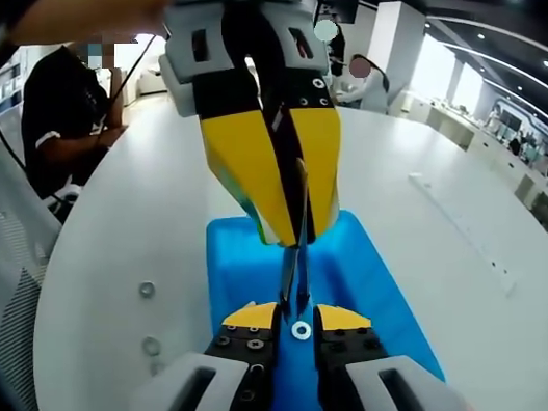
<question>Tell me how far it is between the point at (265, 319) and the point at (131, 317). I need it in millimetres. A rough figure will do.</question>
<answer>131</answer>
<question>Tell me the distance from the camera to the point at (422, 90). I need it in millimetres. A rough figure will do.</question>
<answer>3307</answer>
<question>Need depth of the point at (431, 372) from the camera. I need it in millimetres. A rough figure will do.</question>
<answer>79</answer>
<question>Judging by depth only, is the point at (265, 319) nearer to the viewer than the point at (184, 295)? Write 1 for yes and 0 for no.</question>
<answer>1</answer>
